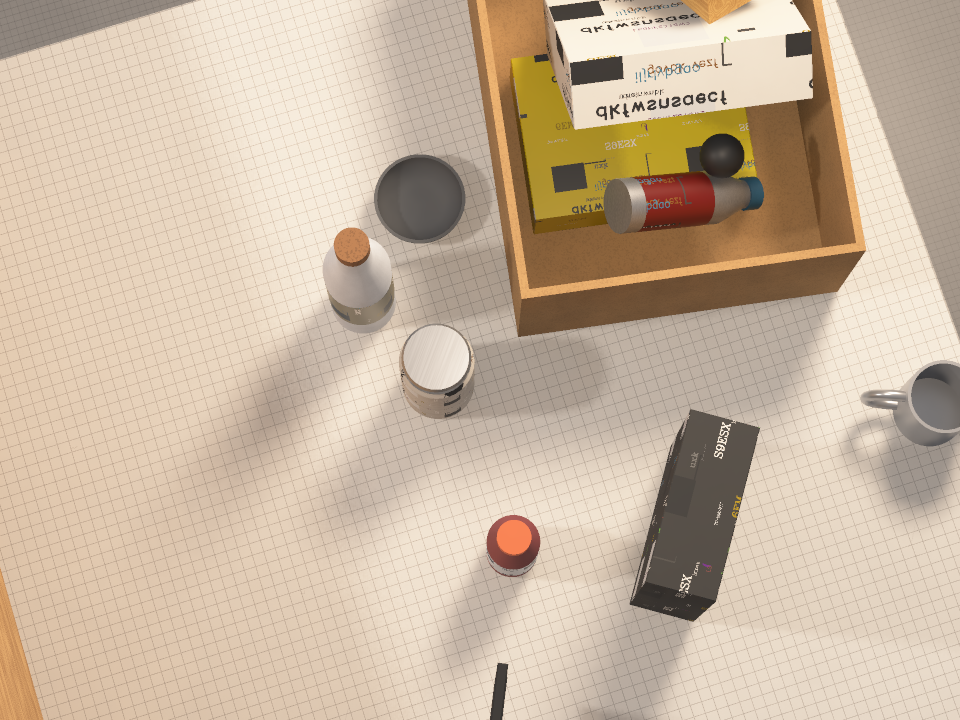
Checking: how far is the spot at pixel (959, 395) from my camera right now? Answer in a sentence.

The spot at pixel (959, 395) sits 2.26 meters from the camera.

From where this photo was taken, how far away is the box near (695, 516)? Answer in a sentence.

In this image, the depth of the box near (695, 516) is roughly 2.03 meters.

Let me know whether the bottle near (512, 545) is farther from the camera than 0.99 meters.

Yes.

What's the range from the camera to the bowl near (419, 198)? Answer in a sentence.

From where the picture was taken, the bowl near (419, 198) is about 2.29 meters away.

Relative to the camera, is the spot at pixel (955, 302) farther off than the spot at pixel (704, 230)?

Yes.

